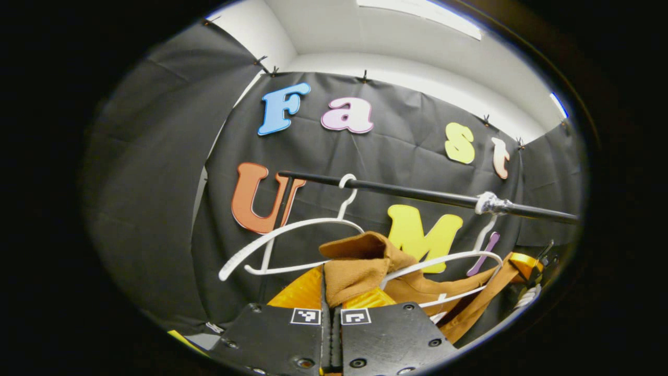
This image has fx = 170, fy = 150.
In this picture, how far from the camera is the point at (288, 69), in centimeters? approx. 73.4 centimeters
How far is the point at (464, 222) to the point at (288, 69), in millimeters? approx. 1285 millimeters
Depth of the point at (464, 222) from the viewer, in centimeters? approx. 49.3 centimeters
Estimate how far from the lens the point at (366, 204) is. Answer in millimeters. approx. 565 millimeters
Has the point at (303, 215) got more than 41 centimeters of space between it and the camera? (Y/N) Y
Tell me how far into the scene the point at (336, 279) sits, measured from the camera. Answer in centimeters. approx. 10.0 centimeters
